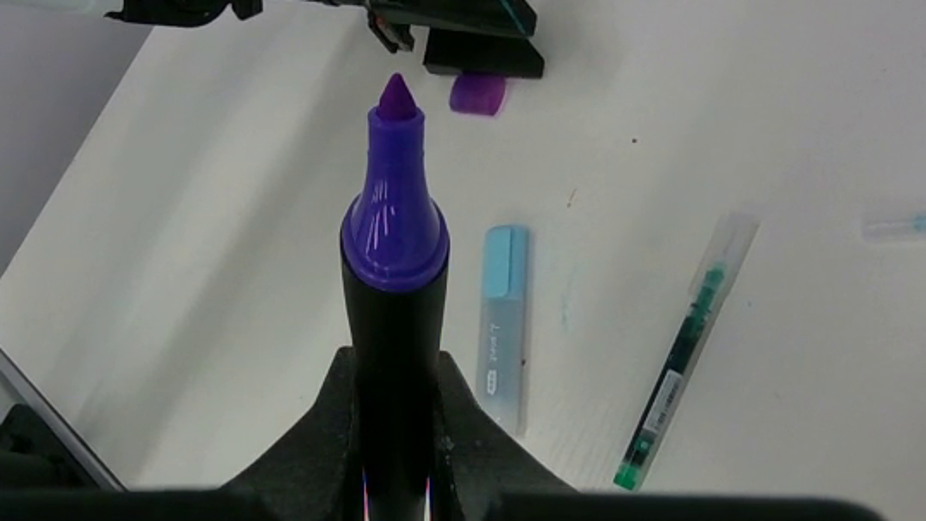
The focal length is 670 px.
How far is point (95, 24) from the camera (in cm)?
70.9
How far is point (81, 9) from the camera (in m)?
0.348
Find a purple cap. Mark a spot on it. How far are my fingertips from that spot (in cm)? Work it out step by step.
Where the fingertips would meet: pixel (399, 367), depth: about 14.9 cm
Purple cap: pixel (395, 238), depth: about 9.7 cm
Ahead = object depth - fingertip depth = 9.7 - 14.9 = -5.2 cm
Right of the fingertips: about 0.0 cm
Down from the fingertips: about -2.6 cm
Straight-line distance = sqrt(ahead^2 + right^2 + down^2) = sqrt((-5.2)^2 + 0.0^2 + (-2.6)^2) = 5.8 cm
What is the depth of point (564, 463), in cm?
32.8
